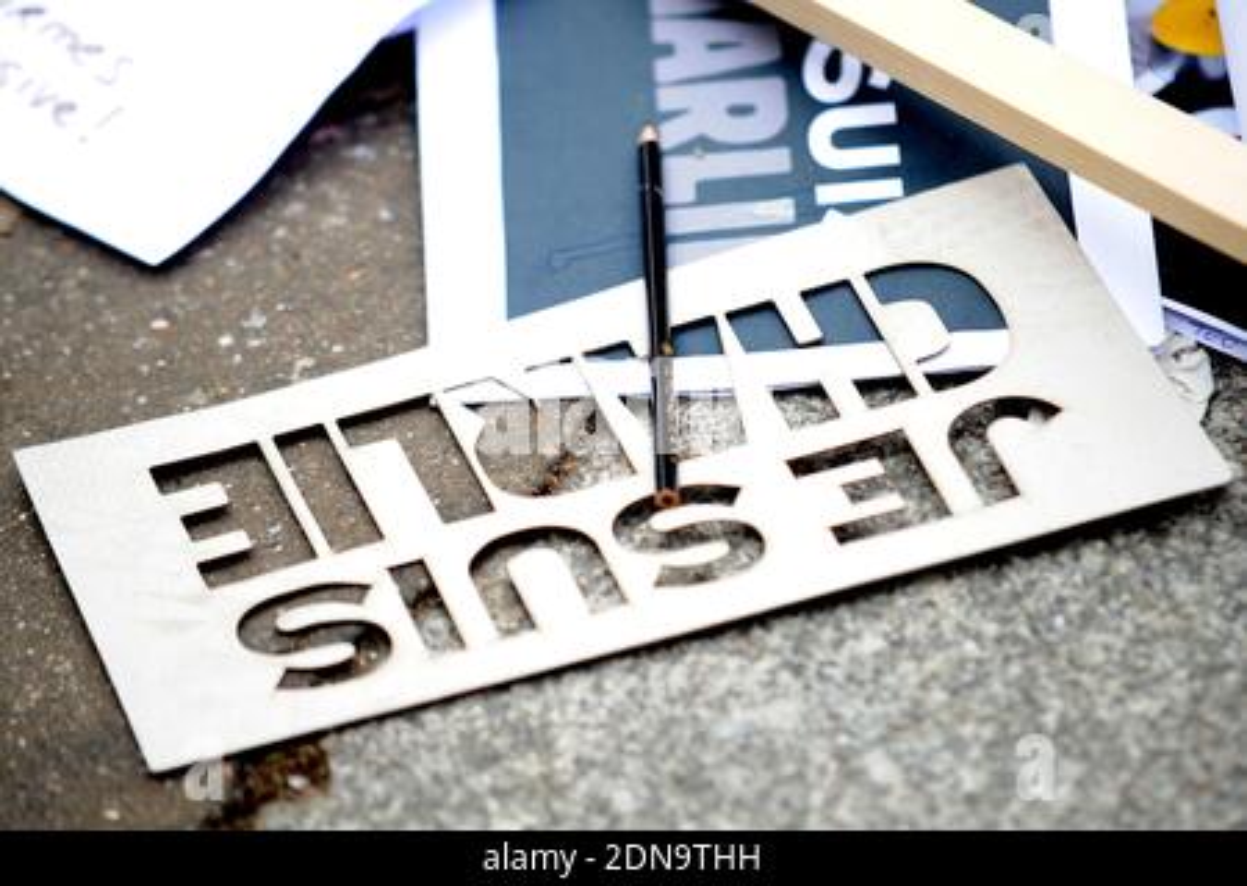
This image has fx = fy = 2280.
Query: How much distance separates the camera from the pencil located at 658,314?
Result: ~670 millimeters
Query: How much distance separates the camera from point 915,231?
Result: ~682 millimeters
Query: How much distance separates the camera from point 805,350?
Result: ~671 millimeters
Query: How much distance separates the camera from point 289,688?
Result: ~622 millimeters
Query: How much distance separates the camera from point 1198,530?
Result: ~629 millimeters
